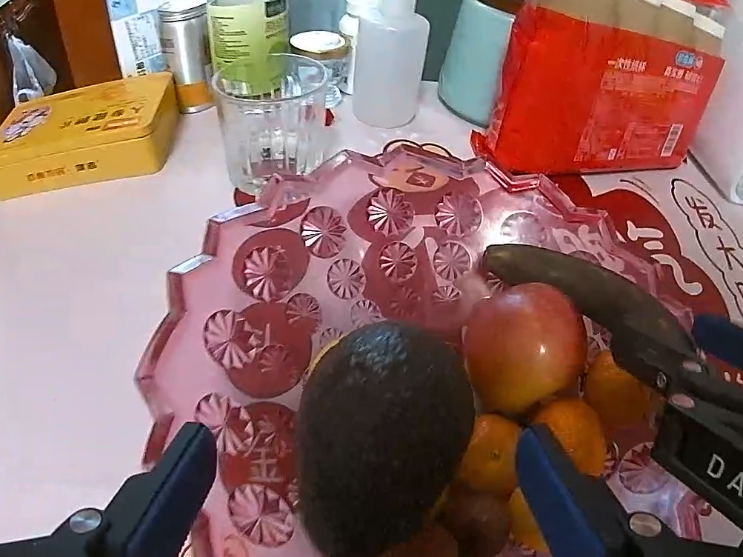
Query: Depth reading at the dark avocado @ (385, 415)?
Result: 12.4 cm
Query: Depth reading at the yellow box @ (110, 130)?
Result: 30.2 cm
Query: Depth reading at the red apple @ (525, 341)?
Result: 20.2 cm
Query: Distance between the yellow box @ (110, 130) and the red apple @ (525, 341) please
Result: 33.2 cm
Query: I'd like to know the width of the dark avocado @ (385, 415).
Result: 5.2 cm
